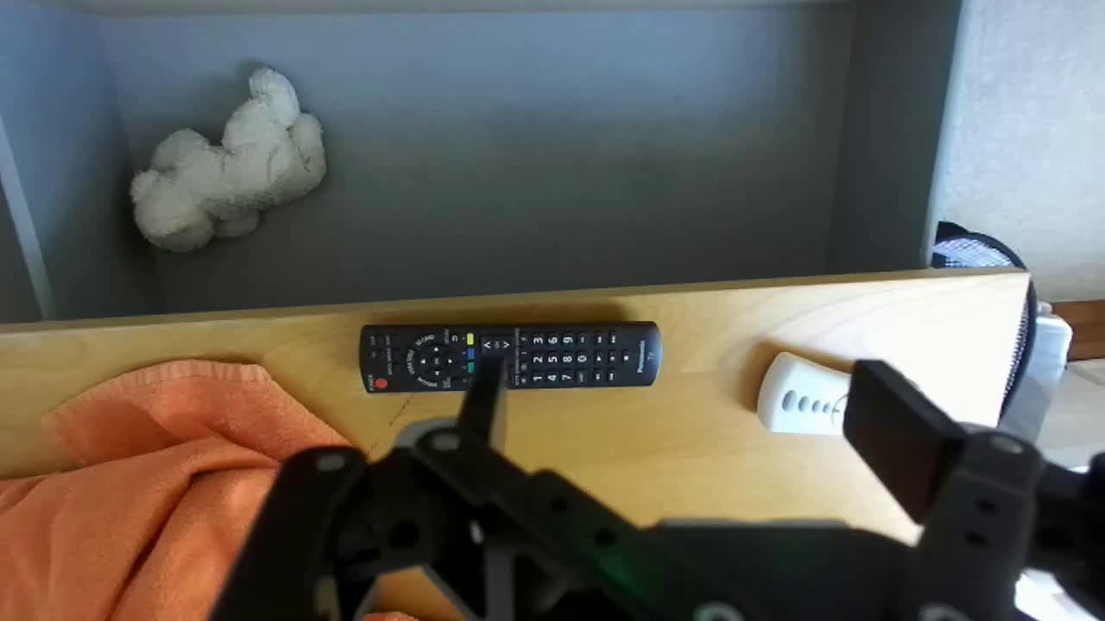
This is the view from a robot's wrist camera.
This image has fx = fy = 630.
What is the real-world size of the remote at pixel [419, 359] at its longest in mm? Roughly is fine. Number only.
212
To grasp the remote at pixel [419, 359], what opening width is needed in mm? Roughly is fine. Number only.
46
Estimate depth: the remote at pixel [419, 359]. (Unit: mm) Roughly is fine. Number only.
440
